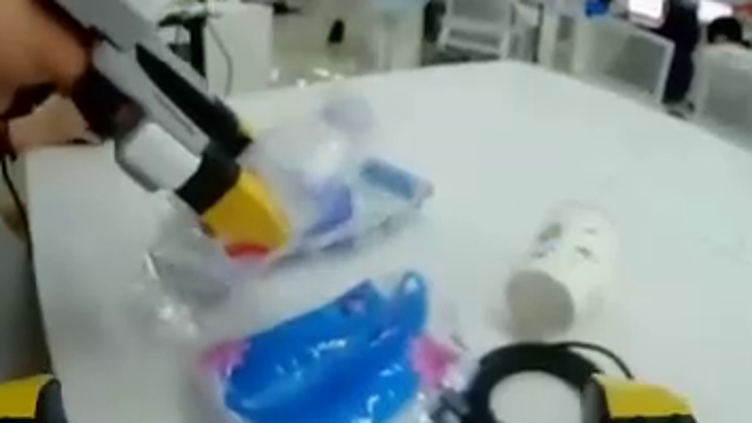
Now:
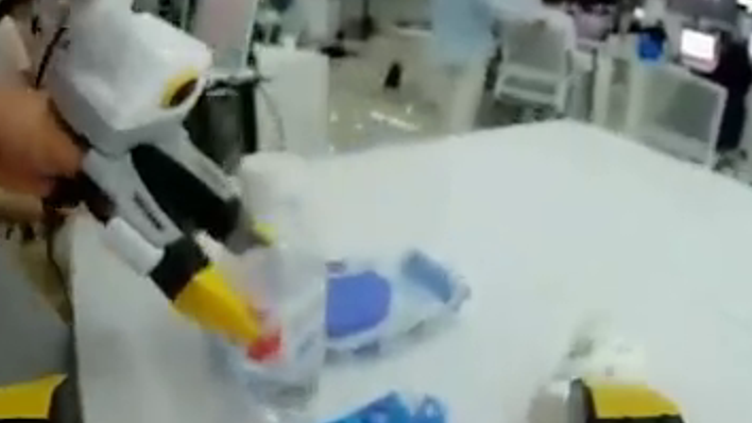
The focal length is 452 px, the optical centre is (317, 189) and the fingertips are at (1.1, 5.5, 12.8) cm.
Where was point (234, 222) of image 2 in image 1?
[224, 124]
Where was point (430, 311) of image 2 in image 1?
[395, 208]
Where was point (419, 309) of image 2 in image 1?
[383, 207]
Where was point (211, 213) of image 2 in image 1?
[203, 116]
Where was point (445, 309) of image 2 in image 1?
[408, 206]
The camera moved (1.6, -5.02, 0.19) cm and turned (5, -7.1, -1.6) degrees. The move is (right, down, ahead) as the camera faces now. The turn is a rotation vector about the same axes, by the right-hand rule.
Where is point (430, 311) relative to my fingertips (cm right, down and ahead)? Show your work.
Match in image 1: (395, 208)
Lens distortion: too large to triangulate
Estimated depth ≈ 35.9 cm
Right of the camera ≈ 9.4 cm
Down from the camera ≈ 10.2 cm
From the fingertips = (right, down, depth) − fingertips = (9.4, 10.2, 35.9) − (1.1, 5.5, 12.8) = (8.3, 4.7, 23.1) cm
Would closing now pinch that exact spot? no
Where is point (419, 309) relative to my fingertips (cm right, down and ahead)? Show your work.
Match in image 1: (383, 207)
Lens distortion: too large to triangulate
Estimated depth ≈ 36.3 cm
Right of the camera ≈ 8.5 cm
Down from the camera ≈ 10.1 cm
From the fingertips = (right, down, depth) − fingertips = (8.5, 10.1, 36.3) − (1.1, 5.5, 12.8) = (7.4, 4.6, 23.5) cm
Would closing now pinch that exact spot? no
